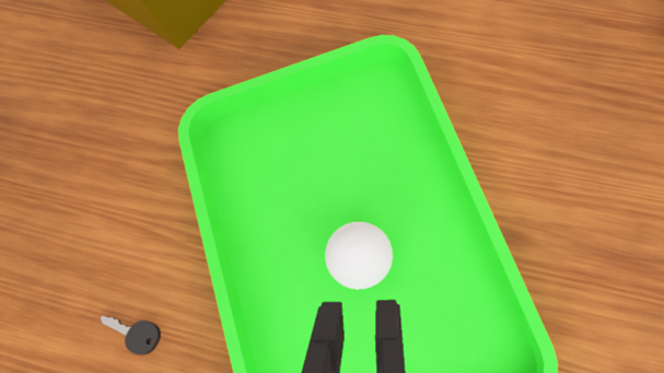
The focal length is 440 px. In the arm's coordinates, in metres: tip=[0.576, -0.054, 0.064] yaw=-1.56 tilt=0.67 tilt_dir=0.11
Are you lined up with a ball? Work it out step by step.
Ball: pixel (359, 255)
Where the gripper would land, going straight down: (389, 341)
Offset right in the image ≈ -0.012 m
Offset up in the image ≈ 0.045 m
Image right, in the arm's axes = (cos(yaw), sin(yaw)) = (cos(-1.56), sin(-1.56)) = (0.011, -1.000)
Image up, in the arm's axes = (-sin(yaw), cos(yaw)) = (1.000, 0.011)
Move = offset right × image right + offset up × image up = -0.012 × (0.011, -1.000) + 0.045 × (1.000, 0.011) = (0.045, 0.012) m
New position = tip + move = (0.576, -0.054) + (0.045, 0.012) = (0.621, -0.042) m
Length of the move = √(0.045² + 0.012²) = 0.047 m
Lined up (within 0.02 m)? 0.047 ≥ 0.02, so no
